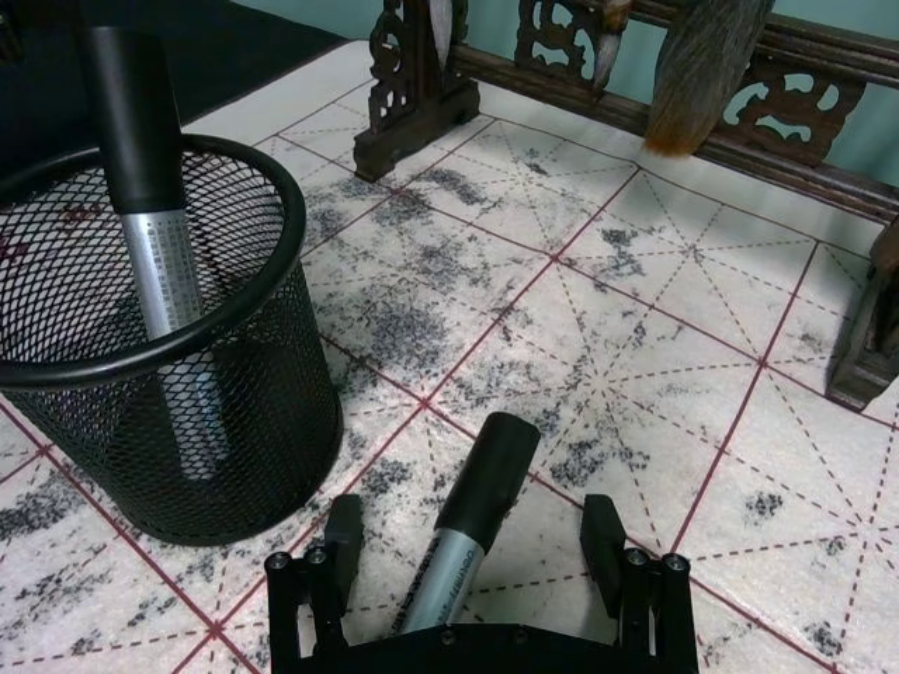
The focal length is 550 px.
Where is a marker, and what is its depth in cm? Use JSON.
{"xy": [482, 497], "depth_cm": 17.3}
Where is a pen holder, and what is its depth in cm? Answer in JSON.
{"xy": [79, 365], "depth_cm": 10.5}
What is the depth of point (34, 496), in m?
0.18
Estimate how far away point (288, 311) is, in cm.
14.3
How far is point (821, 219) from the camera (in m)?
0.28
